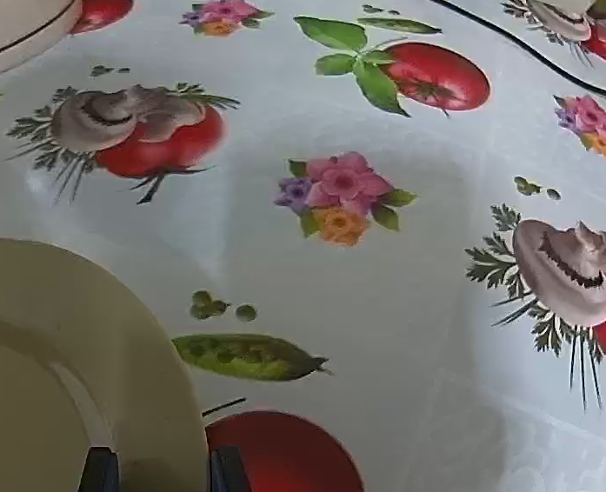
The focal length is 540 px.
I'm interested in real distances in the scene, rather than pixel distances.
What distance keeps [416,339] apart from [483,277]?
0.044 metres

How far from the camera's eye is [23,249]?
0.136m

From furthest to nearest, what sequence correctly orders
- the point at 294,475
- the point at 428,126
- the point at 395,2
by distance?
1. the point at 395,2
2. the point at 428,126
3. the point at 294,475

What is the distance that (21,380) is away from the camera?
0.124 m

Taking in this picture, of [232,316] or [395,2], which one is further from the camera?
[395,2]

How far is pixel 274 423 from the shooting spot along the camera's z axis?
0.574 feet

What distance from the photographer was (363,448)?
0.171 meters

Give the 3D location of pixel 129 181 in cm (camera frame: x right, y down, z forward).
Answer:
(-7.9, -3.1, 23.8)

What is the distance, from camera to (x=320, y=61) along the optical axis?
0.301m

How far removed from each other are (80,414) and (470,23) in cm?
34.7

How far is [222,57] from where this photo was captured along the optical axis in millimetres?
301

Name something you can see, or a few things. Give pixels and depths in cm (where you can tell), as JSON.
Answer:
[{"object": "cloth", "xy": [375, 289], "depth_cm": 20.9}, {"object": "black cable", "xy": [476, 16]}]

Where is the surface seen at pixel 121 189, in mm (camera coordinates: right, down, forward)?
(-82, -27, 235)

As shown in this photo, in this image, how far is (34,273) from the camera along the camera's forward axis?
0.438 feet

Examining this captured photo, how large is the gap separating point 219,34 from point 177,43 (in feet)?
0.089

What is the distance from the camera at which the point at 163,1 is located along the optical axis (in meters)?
0.350

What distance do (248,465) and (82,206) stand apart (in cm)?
13.9
